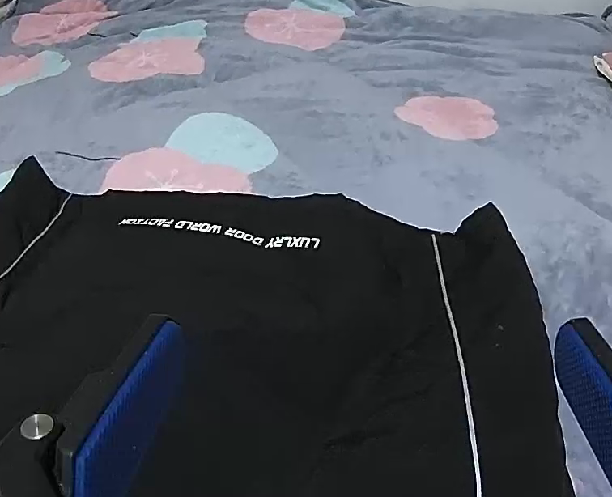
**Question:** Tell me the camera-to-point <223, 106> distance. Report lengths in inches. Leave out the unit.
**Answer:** 27.4

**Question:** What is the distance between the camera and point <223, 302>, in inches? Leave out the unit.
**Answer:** 12.8

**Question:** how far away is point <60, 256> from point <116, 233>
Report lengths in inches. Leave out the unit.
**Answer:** 2.0

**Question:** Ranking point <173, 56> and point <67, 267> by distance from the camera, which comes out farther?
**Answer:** point <173, 56>

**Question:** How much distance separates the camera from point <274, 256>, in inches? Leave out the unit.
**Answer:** 13.9

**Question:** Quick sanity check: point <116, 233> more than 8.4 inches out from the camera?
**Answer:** Yep

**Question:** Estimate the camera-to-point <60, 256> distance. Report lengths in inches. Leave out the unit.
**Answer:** 14.4

